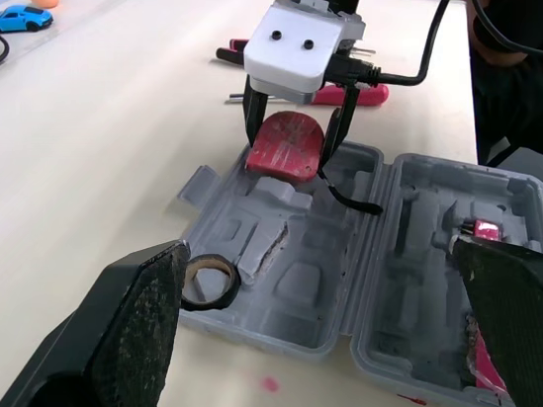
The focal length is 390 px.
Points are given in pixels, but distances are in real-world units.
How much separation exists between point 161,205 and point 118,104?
185 millimetres

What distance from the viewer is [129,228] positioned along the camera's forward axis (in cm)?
29.6

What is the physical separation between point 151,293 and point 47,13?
2.163 ft

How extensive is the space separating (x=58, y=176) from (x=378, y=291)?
0.946 ft

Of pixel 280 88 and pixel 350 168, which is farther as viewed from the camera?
pixel 350 168

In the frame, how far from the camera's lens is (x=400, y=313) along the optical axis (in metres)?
0.23

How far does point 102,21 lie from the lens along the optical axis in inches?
24.04

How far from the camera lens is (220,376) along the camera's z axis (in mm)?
212

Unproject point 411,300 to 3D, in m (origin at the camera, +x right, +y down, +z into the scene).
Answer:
(0.088, 0.061, 0.237)

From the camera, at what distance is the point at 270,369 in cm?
21.3

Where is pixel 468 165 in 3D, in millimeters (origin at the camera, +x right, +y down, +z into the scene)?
(162, -31, 310)

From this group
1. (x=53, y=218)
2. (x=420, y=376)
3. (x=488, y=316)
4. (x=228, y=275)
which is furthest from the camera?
(x=53, y=218)

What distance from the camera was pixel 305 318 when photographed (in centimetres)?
22.6

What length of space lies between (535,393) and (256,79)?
0.627 ft

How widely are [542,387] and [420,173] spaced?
26.9 centimetres

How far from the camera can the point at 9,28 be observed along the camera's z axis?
0.58 meters

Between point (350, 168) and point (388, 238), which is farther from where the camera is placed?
point (350, 168)

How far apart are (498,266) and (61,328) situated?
8.4cm

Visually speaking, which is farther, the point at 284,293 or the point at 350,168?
the point at 350,168

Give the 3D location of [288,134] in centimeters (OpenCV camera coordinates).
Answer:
(1.5, -5.5, 31.4)

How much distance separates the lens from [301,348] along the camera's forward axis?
21.1cm

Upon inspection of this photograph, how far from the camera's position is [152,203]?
0.31 m

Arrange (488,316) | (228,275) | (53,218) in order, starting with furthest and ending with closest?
1. (53,218)
2. (228,275)
3. (488,316)
